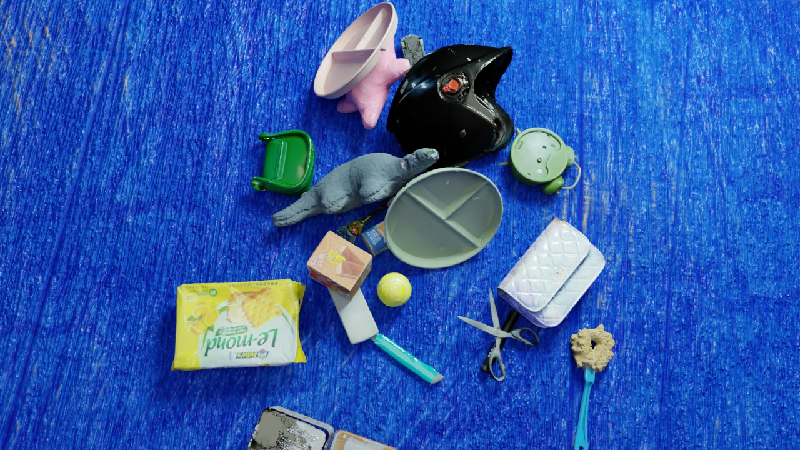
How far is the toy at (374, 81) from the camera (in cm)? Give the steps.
Edge pixels: (392, 39), (347, 113)
True size across the line of sight ≈ 17.5 cm
Size in the image = √((392 − 347)² + (113 − 39)²) = 87 px
Focal length ≈ 570 px
Depth = focal length × true size / size in the image = 570 × 17.5 / 87 = 114.7 cm
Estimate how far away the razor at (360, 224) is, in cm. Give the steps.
Edge pixels: (337, 232), (392, 199)
True size across the line of sight ≈ 12.9 cm
Size in the image = √((392 − 337)² + (232 − 199)²) = 64 px
Depth = focal length × true size / size in the image = 570 × 12.9 / 64 = 114.9 cm
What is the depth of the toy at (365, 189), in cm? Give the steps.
Edge pixels: (273, 216), (436, 162)
True size across the line of sight ≈ 32.8 cm
Size in the image = √((436 − 273)² + (216 − 162)²) = 172 px
Depth = focal length × true size / size in the image = 570 × 32.8 / 172 = 108.7 cm
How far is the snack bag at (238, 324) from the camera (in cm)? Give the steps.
Edge pixels: (176, 327), (298, 322)
True size across the line of sight ≈ 22.7 cm
Size in the image = √((298 − 176)² + (327 − 322)²) = 122 px
Depth = focal length × true size / size in the image = 570 × 22.7 / 122 = 106.1 cm
